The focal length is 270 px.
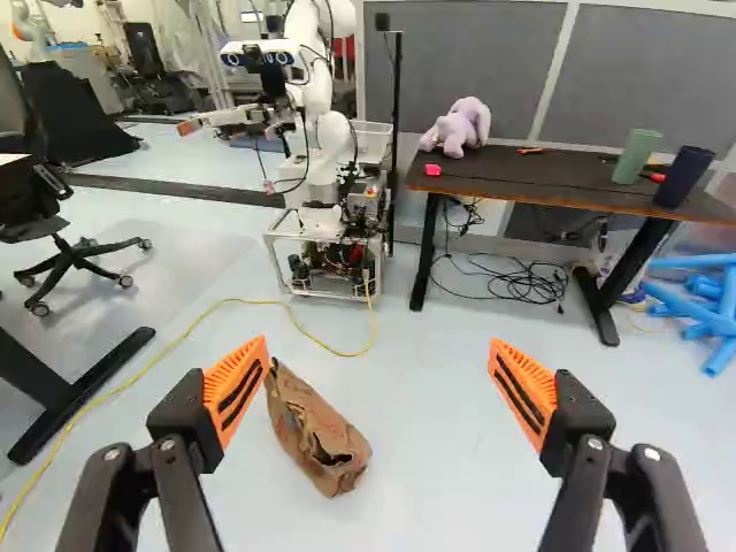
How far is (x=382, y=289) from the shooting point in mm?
1507

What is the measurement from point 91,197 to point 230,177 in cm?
120.3

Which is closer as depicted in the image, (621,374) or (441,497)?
(441,497)

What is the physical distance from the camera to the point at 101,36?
4.14 metres

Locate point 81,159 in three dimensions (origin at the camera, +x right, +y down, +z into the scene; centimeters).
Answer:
(-339.7, -147.7, 300.7)

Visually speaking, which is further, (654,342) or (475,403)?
(654,342)

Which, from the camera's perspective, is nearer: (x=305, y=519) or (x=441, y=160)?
(x=305, y=519)

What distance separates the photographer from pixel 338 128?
911mm

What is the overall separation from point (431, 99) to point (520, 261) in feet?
3.45

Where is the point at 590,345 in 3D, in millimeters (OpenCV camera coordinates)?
(961, 260, 1234)

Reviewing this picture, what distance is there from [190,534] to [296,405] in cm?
66.2

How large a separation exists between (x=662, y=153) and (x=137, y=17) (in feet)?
24.70

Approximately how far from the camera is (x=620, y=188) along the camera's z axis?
953mm

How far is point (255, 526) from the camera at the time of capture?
0.75 meters

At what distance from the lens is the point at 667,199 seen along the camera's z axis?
842mm

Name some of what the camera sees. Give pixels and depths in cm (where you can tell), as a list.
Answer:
- brown bag [317, 431]: 65.4 cm
- yellow cable [188, 331]

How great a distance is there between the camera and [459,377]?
110.9 cm

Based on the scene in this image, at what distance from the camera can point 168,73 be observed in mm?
5034
